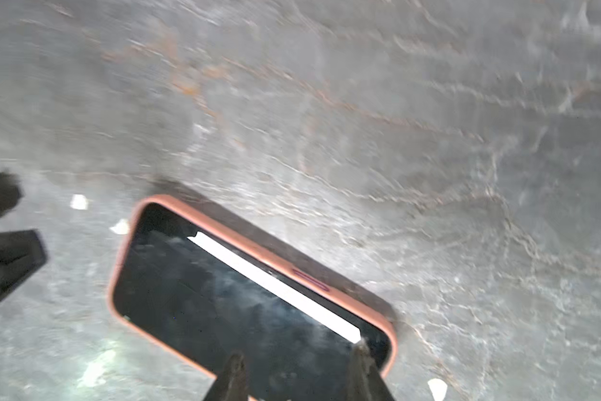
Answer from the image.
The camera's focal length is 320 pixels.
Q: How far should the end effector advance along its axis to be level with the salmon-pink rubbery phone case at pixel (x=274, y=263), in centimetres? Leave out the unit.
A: 6.9
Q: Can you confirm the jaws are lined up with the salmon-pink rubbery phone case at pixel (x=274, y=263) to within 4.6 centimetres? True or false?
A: true
